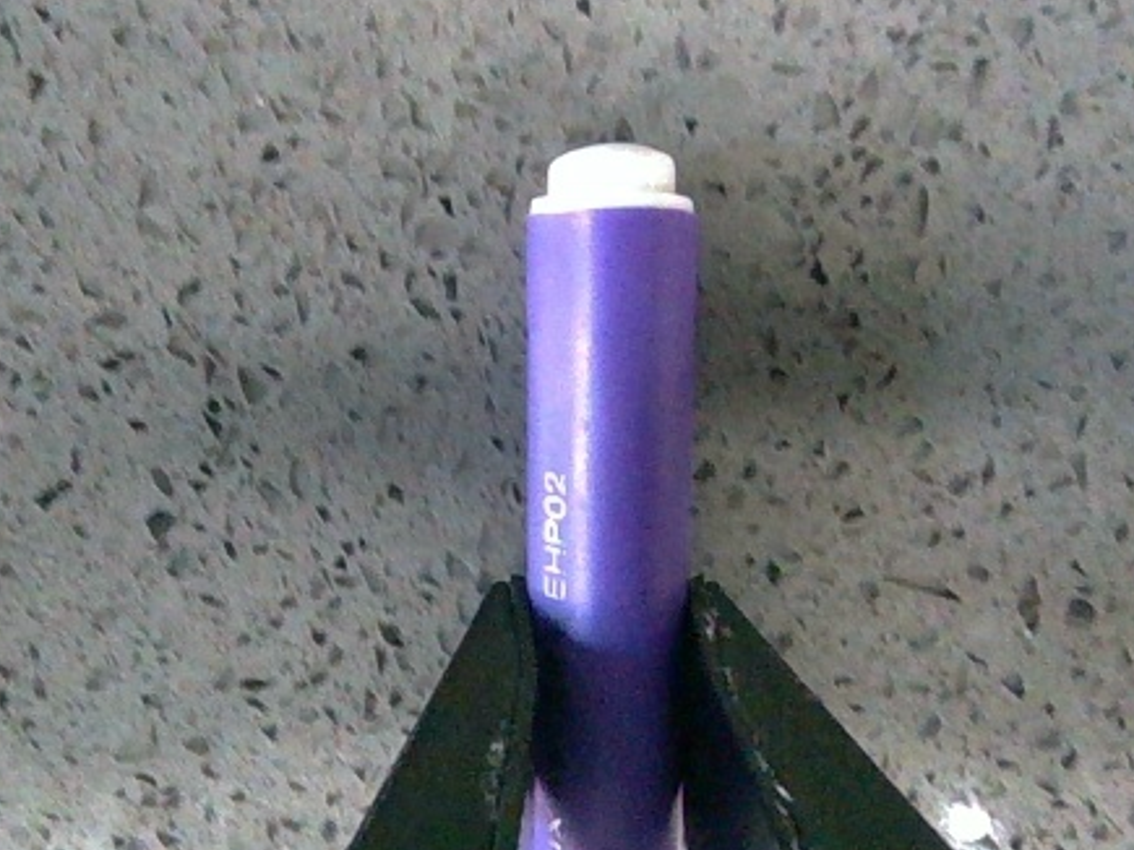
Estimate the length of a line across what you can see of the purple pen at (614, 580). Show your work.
True span ≈ 1.4 cm
Edges: (527, 578), (685, 583)
Span in the image = sqrt((685 - 527)^2 + (583 - 578)^2) = 158 px
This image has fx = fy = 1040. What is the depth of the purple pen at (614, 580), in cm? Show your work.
Depth = focal length * true span / span in the image = 1040 * 1.4 / 158 = 9.2 cm
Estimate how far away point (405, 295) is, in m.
0.10
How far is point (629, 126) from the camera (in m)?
0.10
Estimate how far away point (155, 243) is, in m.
0.10
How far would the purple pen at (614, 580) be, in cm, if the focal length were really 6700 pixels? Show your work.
Depth = focal length * true span / span in the image = 6700 * 1.4 / 158 = 59.4 cm
